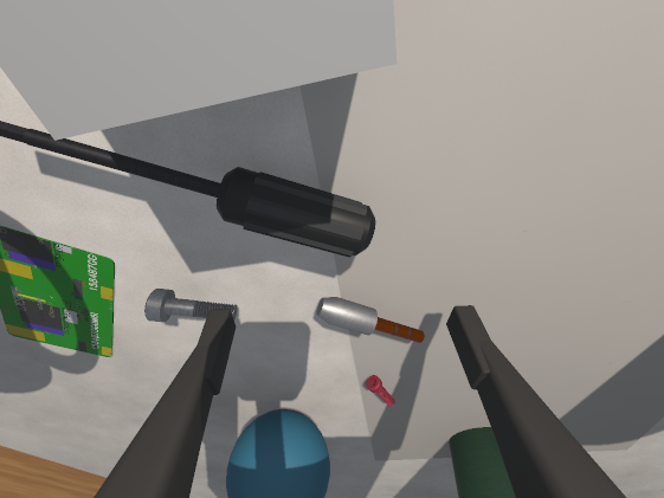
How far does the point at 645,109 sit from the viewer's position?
0.304ft

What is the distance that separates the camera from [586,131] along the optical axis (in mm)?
97

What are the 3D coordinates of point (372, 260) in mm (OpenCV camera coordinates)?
(17, 5, 131)

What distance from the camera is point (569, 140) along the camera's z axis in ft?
0.323

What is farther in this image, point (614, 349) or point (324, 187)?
point (614, 349)

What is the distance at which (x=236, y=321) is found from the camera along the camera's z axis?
0.158 meters

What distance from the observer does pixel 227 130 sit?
0.316 ft

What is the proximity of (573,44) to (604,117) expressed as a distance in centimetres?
2.8

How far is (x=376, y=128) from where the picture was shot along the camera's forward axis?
9.6 centimetres

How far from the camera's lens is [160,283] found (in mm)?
141

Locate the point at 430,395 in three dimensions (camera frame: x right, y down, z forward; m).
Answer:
(0.066, 0.100, 0.207)

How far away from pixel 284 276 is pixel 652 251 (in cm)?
16.0

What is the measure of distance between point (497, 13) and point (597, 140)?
56 millimetres

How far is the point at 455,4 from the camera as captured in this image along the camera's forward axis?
76 millimetres

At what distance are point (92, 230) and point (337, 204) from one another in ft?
0.347
